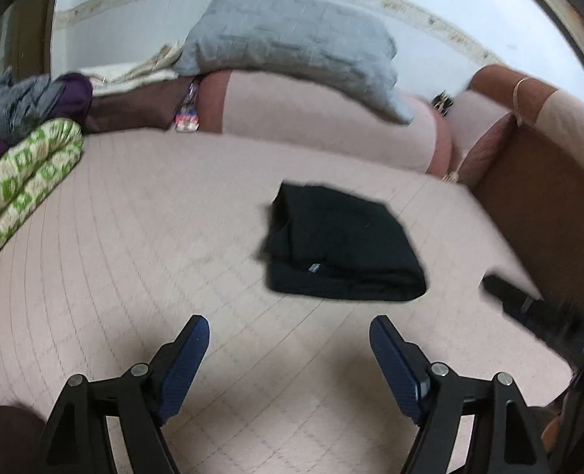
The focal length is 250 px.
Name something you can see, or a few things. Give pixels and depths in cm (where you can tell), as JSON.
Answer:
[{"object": "grey quilted blanket", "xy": [292, 47], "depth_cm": 49.5}, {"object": "green patterned roll", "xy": [21, 181]}, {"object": "pink quilted sofa seat", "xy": [130, 262], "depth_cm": 26.1}, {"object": "black pants", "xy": [342, 243], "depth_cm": 28.0}]

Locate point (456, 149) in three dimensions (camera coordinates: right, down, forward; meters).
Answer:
(0.564, -0.309, 0.683)

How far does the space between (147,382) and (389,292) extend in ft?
0.959

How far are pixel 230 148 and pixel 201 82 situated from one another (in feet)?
0.869

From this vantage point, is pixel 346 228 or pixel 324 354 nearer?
pixel 324 354

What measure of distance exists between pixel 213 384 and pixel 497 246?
26.53 inches

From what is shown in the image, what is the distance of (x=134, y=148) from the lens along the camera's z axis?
0.470m

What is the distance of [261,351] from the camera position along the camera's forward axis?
220 millimetres

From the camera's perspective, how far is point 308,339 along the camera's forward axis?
0.240 m

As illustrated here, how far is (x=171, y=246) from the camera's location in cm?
29.6

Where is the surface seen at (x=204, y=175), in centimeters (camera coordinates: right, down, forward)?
(-16.2, -11.4, 43.1)

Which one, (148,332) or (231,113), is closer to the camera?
(148,332)

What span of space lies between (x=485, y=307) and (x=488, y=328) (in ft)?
0.152

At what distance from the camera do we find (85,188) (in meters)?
0.343

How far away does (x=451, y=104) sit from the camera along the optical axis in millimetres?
742

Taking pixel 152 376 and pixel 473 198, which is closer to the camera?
pixel 152 376

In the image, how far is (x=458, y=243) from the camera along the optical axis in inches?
17.18

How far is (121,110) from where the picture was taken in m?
0.473
